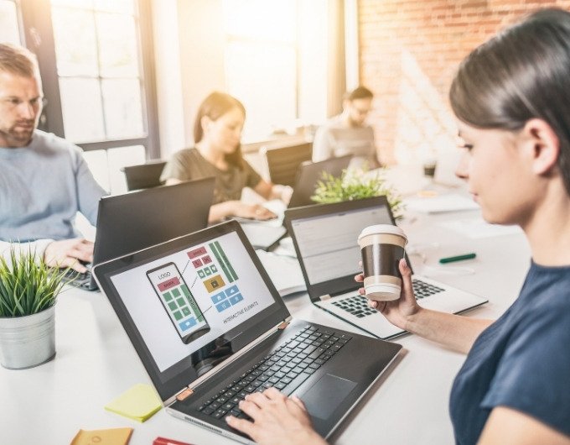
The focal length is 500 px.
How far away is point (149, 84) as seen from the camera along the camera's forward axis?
11.8ft

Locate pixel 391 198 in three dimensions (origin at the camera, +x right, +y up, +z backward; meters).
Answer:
(0.40, 0.09, -1.91)

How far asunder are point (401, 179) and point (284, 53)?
233 centimetres

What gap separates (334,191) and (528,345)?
4.03 feet

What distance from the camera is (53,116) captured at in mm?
3051

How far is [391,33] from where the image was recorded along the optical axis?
16.5ft

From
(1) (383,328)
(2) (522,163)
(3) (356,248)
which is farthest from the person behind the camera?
(3) (356,248)

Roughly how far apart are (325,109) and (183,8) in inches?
81.5

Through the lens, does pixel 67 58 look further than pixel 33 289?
Yes

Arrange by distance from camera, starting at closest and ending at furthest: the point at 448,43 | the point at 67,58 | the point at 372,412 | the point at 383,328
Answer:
the point at 372,412, the point at 383,328, the point at 67,58, the point at 448,43

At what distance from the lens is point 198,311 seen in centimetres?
99

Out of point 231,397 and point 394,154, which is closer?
point 231,397

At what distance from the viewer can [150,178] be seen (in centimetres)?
257

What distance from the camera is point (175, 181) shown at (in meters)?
2.44

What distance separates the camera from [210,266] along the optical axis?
1062 mm

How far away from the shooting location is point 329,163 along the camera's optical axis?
2150 millimetres

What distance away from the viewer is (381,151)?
17.7 ft

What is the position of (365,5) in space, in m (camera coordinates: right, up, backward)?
(0.82, 2.20, -5.11)

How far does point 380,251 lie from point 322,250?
1.33ft

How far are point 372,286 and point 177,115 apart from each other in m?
2.96

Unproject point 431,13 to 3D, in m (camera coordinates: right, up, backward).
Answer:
(1.39, 1.99, -4.79)

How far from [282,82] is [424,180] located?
92.0 inches
